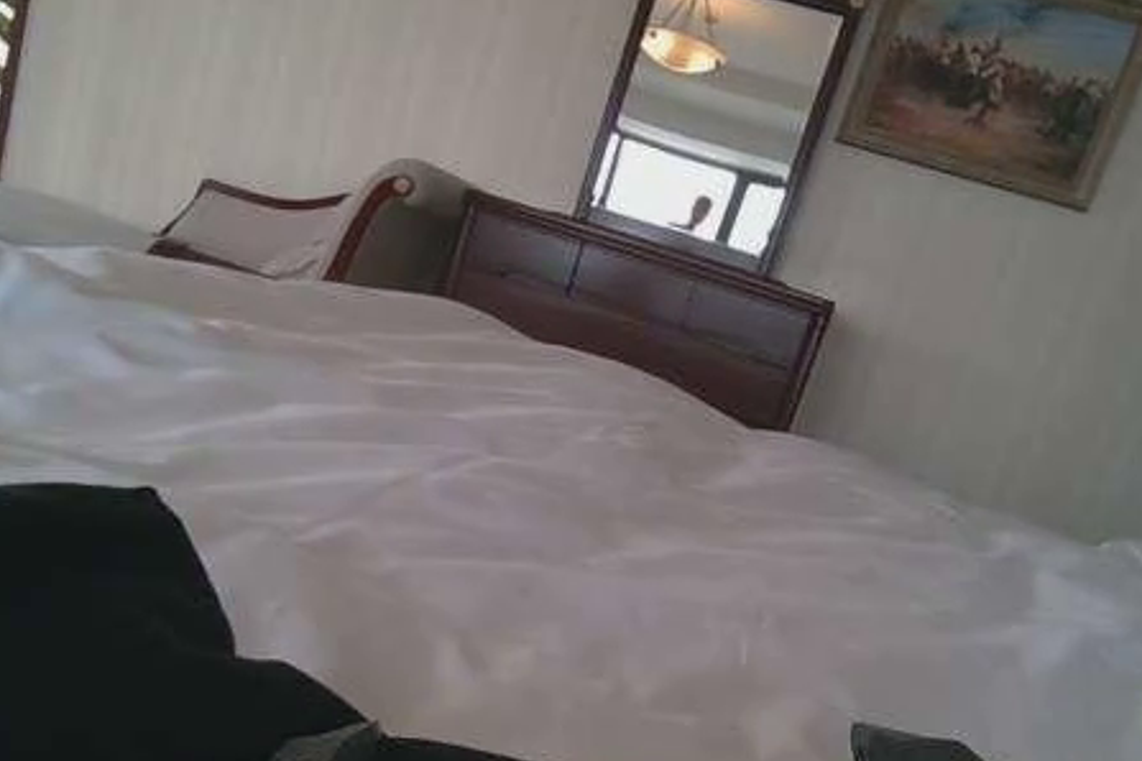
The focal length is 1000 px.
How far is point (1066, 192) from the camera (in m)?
3.06
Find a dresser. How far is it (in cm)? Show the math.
Position in the image: (721, 333)
Edges: (459, 244), (807, 369)
Size in pixels = sqrt((807 - 459)^2 + (369 - 244)^2) = 370 px
Actual size: about 111.0 cm
Depth = focal length * actual size / size in pixels = 1000 * 111.0 / 370 = 300.0 cm
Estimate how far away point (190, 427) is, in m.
0.52
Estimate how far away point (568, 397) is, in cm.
96.6
